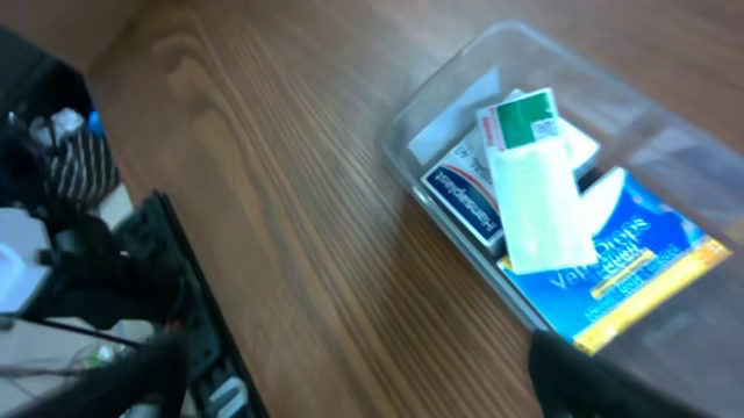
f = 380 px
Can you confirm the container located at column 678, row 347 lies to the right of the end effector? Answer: yes
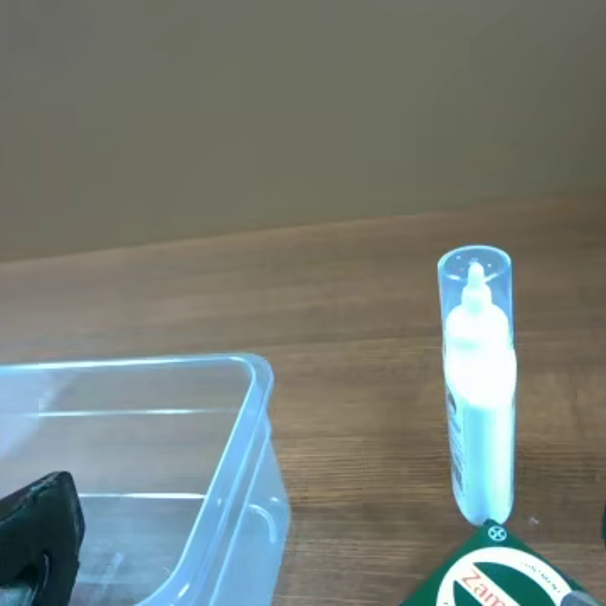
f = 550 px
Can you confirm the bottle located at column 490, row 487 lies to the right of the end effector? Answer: yes
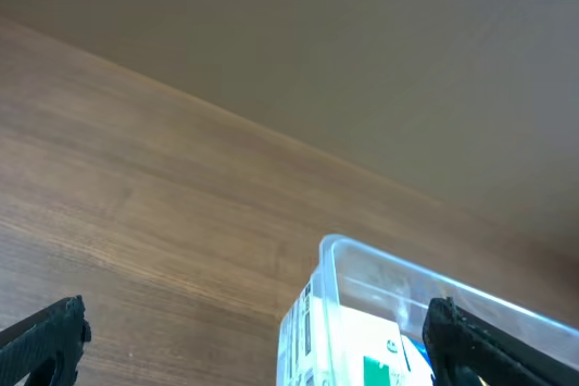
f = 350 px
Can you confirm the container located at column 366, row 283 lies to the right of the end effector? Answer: yes
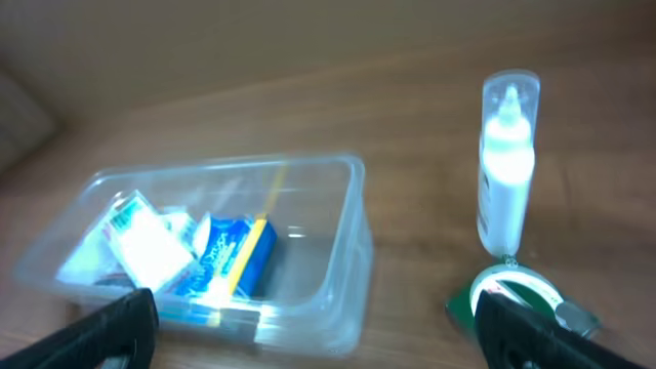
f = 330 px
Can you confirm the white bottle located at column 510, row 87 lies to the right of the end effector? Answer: yes
